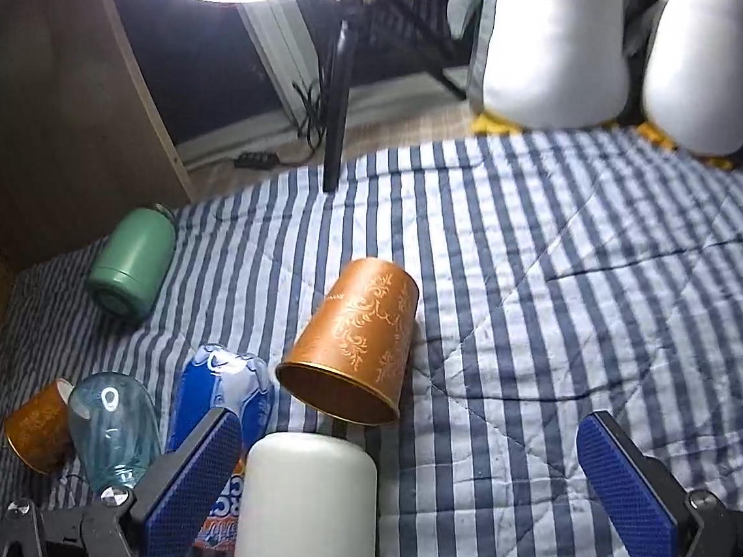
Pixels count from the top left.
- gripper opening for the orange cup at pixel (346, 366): 0.062 m
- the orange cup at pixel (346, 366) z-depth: 0.204 m
